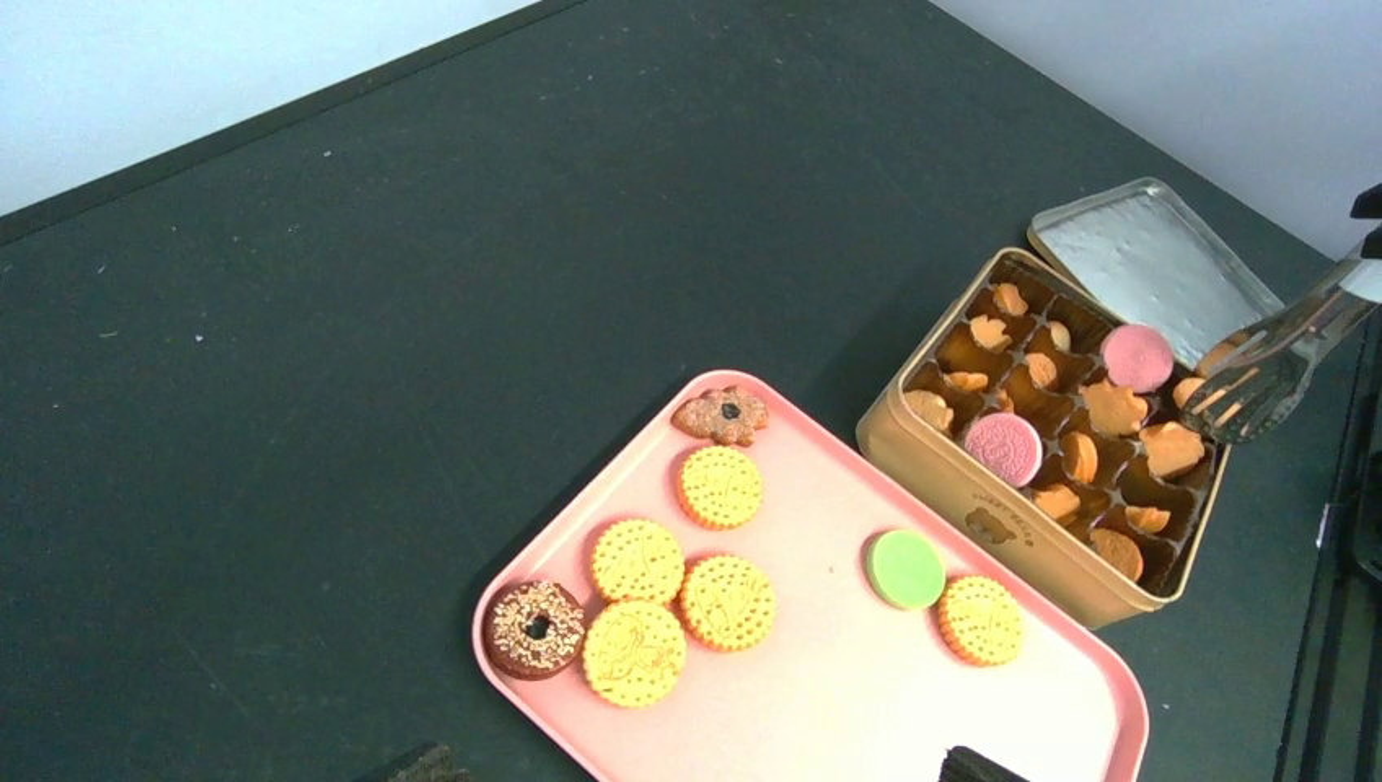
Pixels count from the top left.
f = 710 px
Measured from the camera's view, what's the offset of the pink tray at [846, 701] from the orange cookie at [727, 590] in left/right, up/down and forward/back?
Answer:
Right by 2.3 inches / down by 2.1 inches / back by 0.2 inches
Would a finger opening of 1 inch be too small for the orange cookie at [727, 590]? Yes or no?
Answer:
Yes
